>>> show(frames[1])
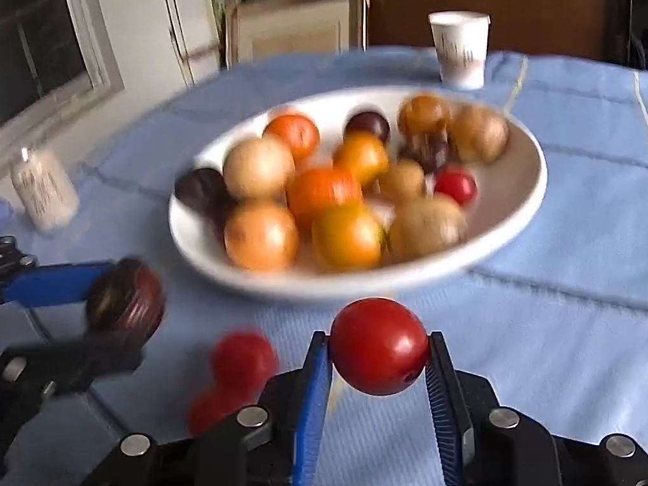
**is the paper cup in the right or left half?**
Right

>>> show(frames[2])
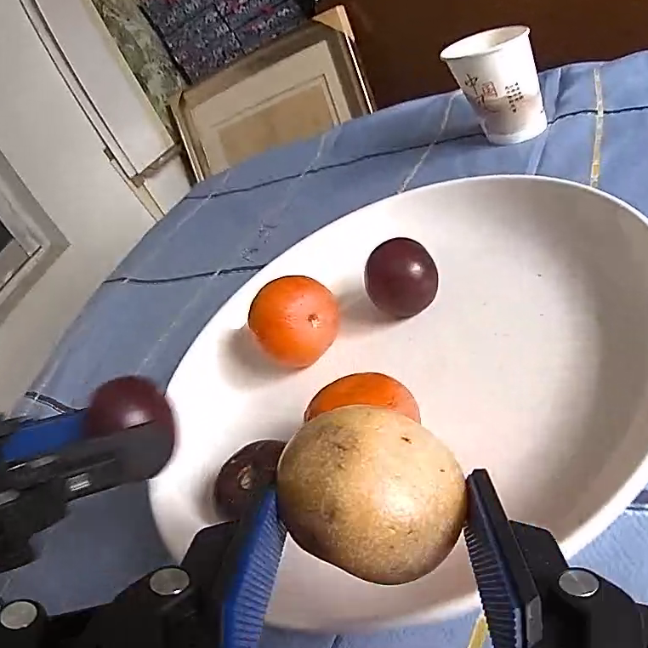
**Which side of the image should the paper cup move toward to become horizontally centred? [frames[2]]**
Left

